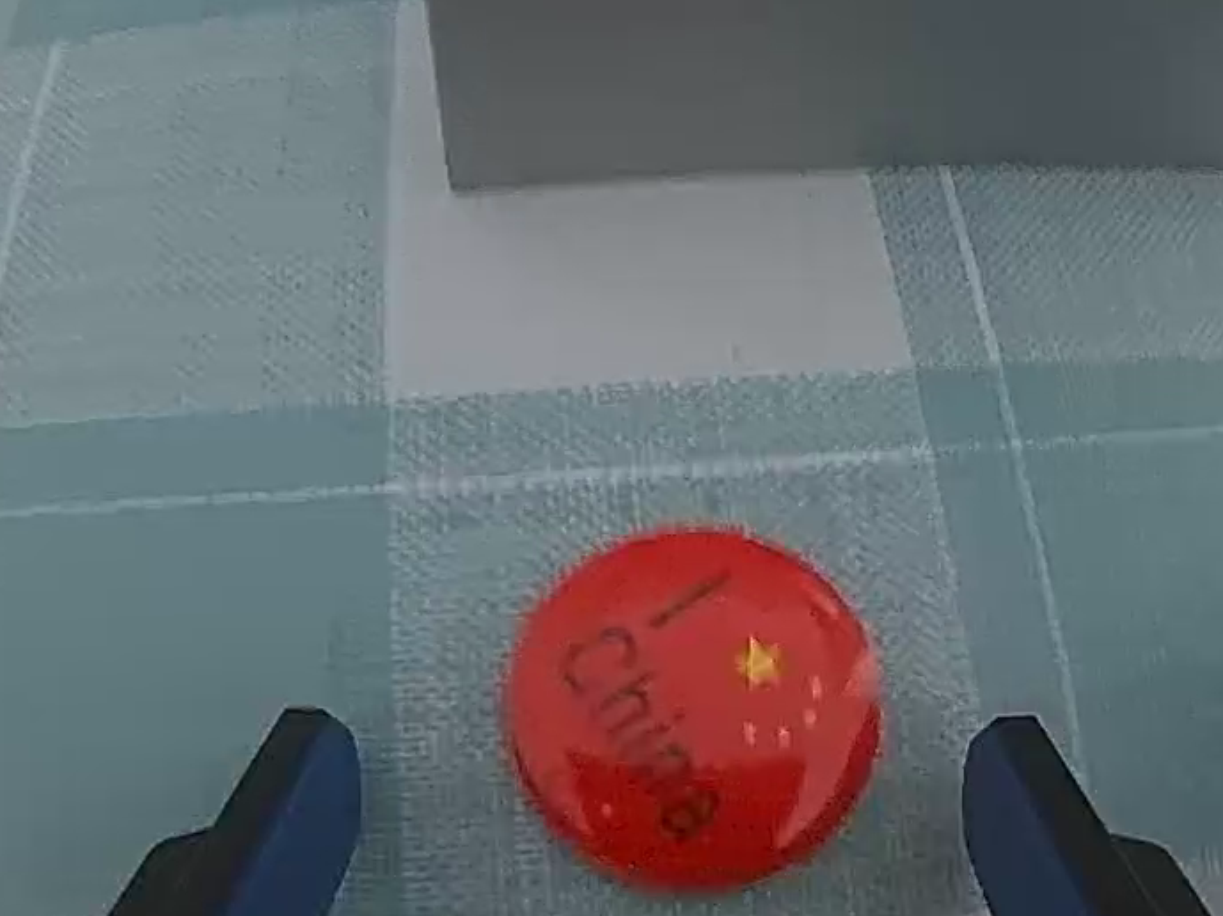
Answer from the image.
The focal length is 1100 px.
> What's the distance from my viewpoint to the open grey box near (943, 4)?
0.128 m
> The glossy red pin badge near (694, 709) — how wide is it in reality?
0.044 m
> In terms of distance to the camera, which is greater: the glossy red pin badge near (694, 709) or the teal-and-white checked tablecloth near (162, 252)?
the teal-and-white checked tablecloth
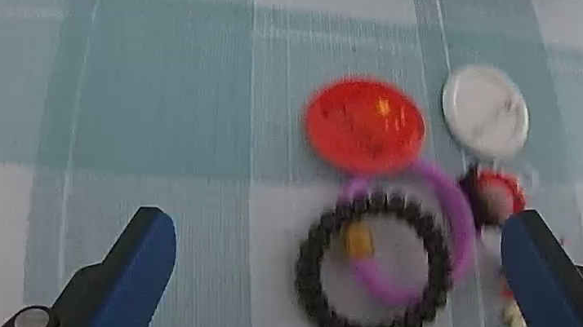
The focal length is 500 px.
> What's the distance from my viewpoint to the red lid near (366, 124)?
0.181 m
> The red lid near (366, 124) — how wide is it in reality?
0.045 m
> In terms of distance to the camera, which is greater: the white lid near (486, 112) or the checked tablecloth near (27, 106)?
the white lid
